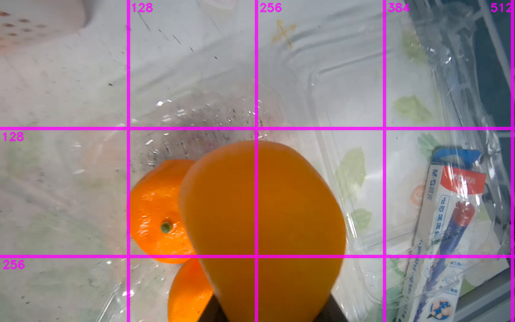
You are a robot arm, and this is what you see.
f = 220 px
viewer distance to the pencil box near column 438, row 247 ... 20.6 cm
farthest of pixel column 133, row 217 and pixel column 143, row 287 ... pixel column 143, row 287
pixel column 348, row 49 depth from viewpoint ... 20.5 cm
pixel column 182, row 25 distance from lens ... 20.1 cm
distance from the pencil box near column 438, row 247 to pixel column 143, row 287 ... 29.1 cm
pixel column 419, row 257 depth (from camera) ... 21.1 cm
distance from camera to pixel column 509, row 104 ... 21.4 cm
